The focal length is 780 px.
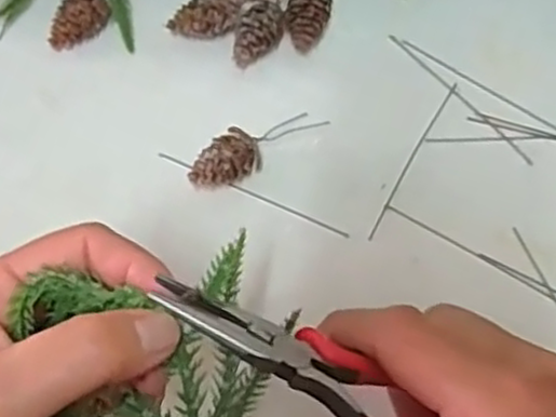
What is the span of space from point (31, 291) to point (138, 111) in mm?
172

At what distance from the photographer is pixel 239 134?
37.7 centimetres

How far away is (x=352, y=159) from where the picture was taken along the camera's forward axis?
15.57 inches

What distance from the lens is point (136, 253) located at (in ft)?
0.821

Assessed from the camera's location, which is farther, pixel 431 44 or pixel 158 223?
pixel 431 44

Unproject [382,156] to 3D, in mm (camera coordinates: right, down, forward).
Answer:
(53, -26, 398)

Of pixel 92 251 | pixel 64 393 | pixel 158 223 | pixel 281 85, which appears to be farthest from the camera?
pixel 281 85

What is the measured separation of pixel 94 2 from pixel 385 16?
156 mm

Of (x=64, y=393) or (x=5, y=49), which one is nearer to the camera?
(x=64, y=393)

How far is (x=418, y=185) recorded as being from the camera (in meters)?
0.395

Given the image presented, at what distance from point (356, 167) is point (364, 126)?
2.4cm

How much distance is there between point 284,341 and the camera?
238mm

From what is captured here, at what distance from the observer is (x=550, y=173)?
403 millimetres

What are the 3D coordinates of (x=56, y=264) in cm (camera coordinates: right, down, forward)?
(-7.0, 1.8, 24.6)

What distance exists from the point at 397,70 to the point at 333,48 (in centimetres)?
3.6

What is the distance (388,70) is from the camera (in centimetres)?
41.6

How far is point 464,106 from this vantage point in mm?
412

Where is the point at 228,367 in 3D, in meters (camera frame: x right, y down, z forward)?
(-0.016, 0.049, 0.245)

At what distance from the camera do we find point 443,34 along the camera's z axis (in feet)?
1.393

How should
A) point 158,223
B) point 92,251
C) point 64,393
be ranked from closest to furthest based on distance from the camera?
point 64,393 < point 92,251 < point 158,223

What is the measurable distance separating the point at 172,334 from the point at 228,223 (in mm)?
148

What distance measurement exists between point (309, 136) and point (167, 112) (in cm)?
7.3

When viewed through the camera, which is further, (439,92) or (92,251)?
(439,92)
